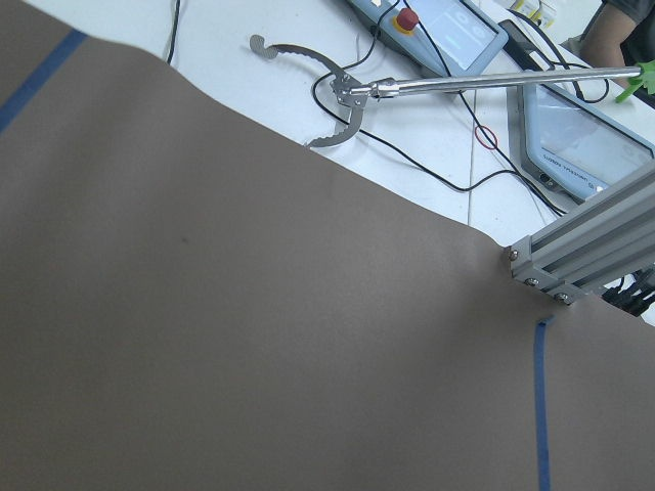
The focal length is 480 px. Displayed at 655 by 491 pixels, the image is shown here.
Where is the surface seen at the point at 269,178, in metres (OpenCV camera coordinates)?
(-0.042, -0.050, 0.339)

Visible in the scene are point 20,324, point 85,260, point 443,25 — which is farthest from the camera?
point 443,25

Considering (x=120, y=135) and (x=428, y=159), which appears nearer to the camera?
(x=120, y=135)

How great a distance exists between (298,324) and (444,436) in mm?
118

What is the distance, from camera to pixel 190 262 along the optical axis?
28.5 cm

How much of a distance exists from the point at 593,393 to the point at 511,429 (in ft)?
0.330

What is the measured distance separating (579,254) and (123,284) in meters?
0.318

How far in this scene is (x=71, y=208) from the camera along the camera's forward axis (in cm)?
26.8

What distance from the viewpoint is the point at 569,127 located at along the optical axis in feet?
2.468

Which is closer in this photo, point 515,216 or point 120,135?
point 120,135

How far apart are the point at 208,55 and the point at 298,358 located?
373mm

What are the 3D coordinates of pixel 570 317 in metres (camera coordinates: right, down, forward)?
(0.209, 0.060, 0.411)

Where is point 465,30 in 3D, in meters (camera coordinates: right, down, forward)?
(0.209, -0.333, 0.725)

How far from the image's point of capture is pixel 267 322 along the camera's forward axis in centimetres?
28.8

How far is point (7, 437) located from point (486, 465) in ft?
0.885

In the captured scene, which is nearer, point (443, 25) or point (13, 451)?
point (13, 451)

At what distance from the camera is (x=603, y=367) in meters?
0.400

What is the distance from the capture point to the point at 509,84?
68.5 centimetres

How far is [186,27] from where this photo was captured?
51.6cm

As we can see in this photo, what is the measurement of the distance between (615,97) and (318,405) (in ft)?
3.035

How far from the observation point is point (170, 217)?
29.2 cm

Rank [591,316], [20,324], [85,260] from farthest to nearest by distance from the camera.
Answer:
[591,316] > [85,260] > [20,324]

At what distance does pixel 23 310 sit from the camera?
0.234 meters
